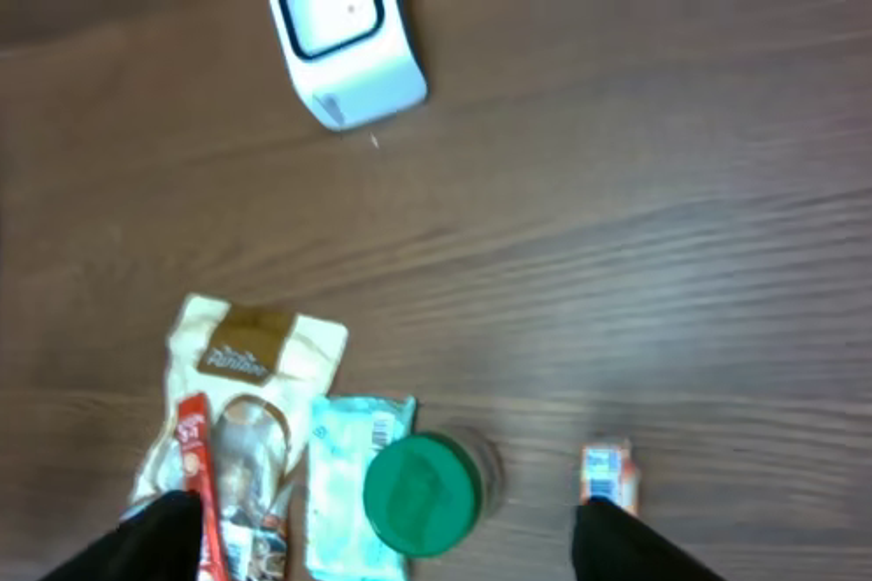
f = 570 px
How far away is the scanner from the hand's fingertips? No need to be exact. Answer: 37cm
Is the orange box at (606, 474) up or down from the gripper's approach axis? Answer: down
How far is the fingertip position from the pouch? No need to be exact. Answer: 36cm
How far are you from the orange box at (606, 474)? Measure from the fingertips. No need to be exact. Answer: 25cm
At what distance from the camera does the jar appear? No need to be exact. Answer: 31cm
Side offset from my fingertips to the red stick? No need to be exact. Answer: 15cm to the left
